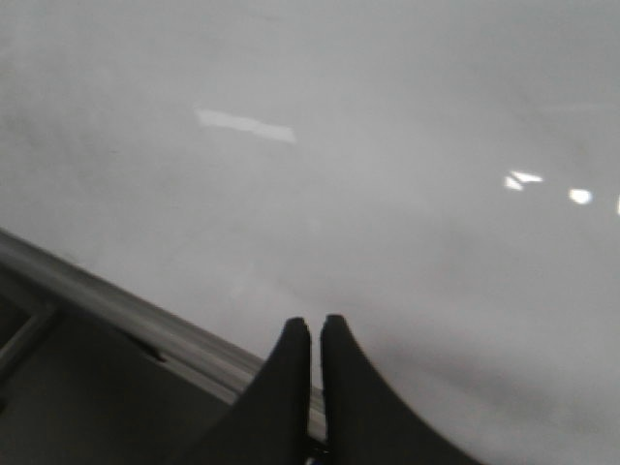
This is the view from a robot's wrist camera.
the spot at pixel x=213, y=209 z-depth (mm):
206
the spot at pixel x=356, y=233 z distance from camera (mm):
182
Euclidean distance the spot at pixel x=356, y=233 to the spot at pixel x=572, y=334 (mm):
79
the spot at pixel x=369, y=344 depth (mm):
179
the spot at pixel x=572, y=334 distance from viewpoint (mm):
157
depth reading for the spot at pixel x=458, y=363 (mm):
171
